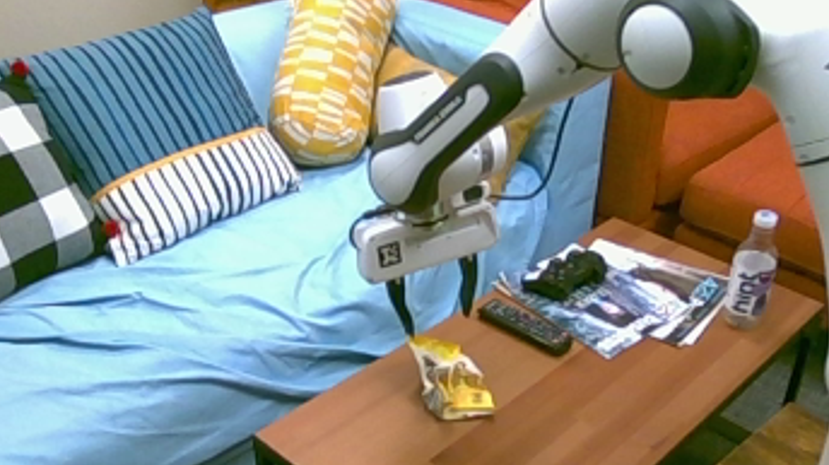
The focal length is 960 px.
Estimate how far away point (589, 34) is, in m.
0.888
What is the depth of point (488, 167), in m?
1.124
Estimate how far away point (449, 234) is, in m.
1.269
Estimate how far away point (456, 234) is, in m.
1.273
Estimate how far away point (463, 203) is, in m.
1.240
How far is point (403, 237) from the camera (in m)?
1.243
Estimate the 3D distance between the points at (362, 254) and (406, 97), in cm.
20.7
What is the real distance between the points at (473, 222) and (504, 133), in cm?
17.8
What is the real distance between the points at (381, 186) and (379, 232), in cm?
14.9
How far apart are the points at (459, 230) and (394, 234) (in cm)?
9.3
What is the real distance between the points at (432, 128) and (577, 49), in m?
0.181
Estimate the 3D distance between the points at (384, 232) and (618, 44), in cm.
43.3
